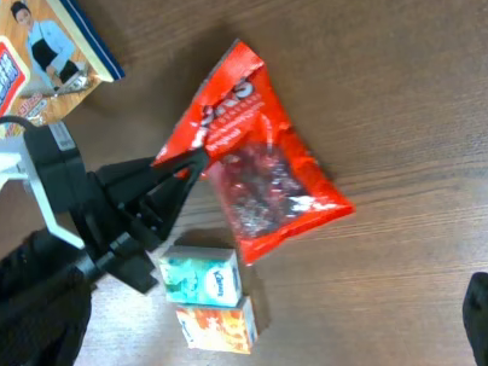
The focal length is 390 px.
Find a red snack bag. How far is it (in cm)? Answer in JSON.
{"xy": [280, 198], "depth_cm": 32.6}
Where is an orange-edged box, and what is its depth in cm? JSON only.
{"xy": [219, 327], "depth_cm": 38.4}
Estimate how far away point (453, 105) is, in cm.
29.5
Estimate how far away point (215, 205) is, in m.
0.379
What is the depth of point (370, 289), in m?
0.357
